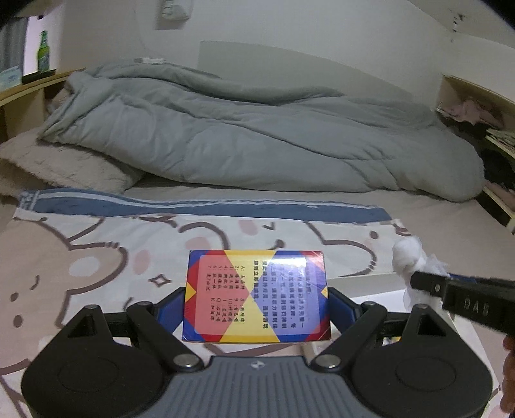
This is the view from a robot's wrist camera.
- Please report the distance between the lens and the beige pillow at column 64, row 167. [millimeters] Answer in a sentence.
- In this image, the depth of the beige pillow at column 64, row 167 is roughly 410mm.
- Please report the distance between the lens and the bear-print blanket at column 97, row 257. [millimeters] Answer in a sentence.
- In this image, the depth of the bear-print blanket at column 97, row 257 is roughly 365mm.
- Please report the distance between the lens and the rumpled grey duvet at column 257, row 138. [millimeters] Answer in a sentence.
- In this image, the depth of the rumpled grey duvet at column 257, row 138 is roughly 625mm.
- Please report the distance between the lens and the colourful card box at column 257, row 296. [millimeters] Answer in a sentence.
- In this image, the depth of the colourful card box at column 257, row 296 is roughly 125mm.
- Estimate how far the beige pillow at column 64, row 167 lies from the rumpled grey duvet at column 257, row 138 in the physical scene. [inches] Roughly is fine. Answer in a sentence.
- The estimated distance from the beige pillow at column 64, row 167 to the rumpled grey duvet at column 257, row 138 is 20in.
